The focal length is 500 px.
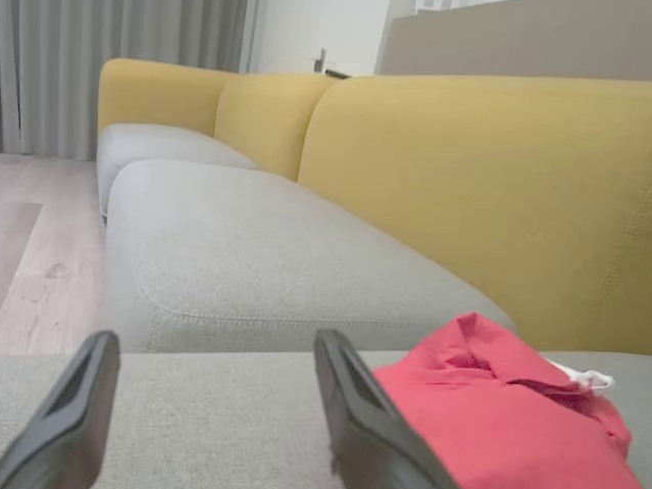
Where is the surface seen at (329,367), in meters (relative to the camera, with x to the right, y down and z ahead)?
(0.001, 0.023, 0.094)

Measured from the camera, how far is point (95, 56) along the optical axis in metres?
3.14

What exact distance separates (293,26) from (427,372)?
2632mm

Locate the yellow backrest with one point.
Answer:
[540, 191]

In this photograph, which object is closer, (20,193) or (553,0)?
(553,0)

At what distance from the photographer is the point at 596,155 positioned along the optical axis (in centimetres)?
79.2

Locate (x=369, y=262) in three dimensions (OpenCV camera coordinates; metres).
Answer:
(0.064, 0.030, 0.794)

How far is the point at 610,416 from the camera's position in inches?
13.11

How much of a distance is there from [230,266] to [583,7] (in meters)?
1.01

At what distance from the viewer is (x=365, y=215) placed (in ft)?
4.23

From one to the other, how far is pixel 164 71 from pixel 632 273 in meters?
2.45

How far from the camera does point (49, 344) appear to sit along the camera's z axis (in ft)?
3.25

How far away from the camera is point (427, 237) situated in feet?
3.51

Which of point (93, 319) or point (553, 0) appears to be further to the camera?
point (553, 0)

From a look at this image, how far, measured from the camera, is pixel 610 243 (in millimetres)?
762

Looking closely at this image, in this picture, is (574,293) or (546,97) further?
(546,97)

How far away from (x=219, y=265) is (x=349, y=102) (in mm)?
928

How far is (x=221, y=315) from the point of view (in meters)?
0.57
